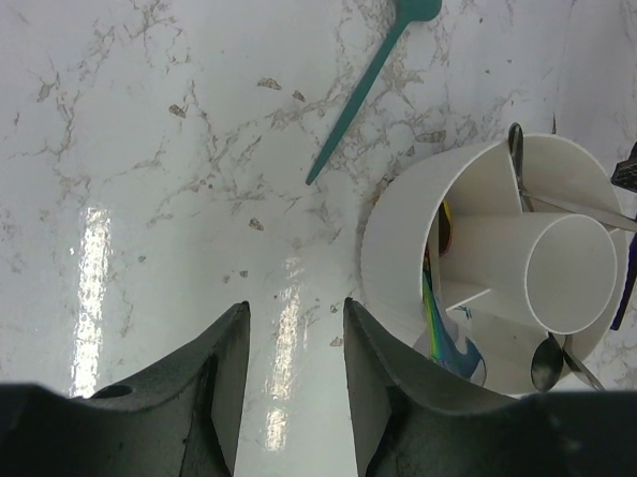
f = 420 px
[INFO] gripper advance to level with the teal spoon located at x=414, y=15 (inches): 9.2
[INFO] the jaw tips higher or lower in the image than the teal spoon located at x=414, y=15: lower
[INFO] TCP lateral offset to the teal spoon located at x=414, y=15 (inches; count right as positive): +3.2
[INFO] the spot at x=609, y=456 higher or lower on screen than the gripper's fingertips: lower
